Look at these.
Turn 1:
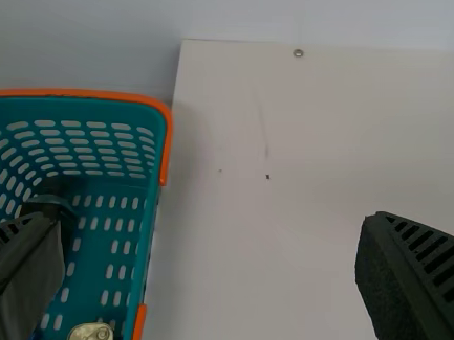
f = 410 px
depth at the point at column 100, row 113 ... 52.1 centimetres
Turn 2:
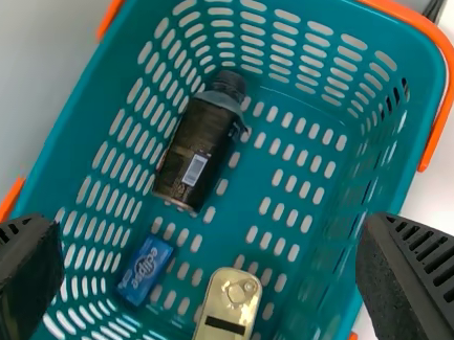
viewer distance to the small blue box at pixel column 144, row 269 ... 46.3 centimetres
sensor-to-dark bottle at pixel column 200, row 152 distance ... 44.1 centimetres
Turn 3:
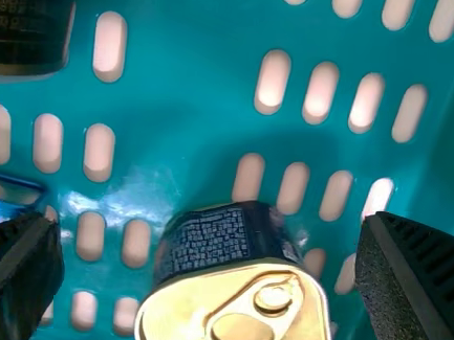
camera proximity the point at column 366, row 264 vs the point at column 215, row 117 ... the point at column 366, row 264
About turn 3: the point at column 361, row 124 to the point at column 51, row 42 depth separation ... 5.1 centimetres
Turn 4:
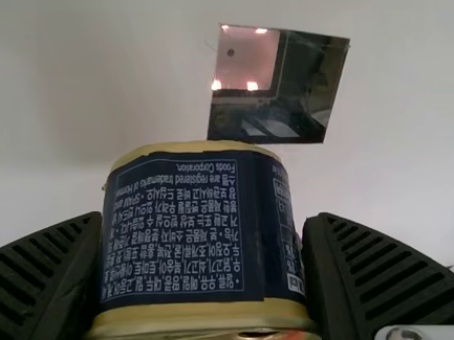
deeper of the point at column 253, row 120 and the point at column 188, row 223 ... the point at column 253, row 120
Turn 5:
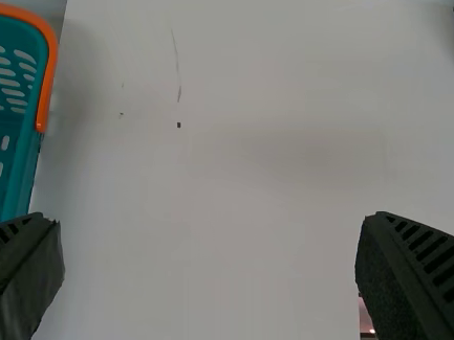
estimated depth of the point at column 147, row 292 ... 36.3 centimetres
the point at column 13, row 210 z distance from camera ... 31.5 centimetres
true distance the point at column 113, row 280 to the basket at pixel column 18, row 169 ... 12.3 centimetres
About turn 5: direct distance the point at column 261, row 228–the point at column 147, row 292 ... 12.4 centimetres
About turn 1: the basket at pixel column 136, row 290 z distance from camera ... 37.1 centimetres
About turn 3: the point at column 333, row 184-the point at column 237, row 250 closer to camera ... the point at column 237, row 250
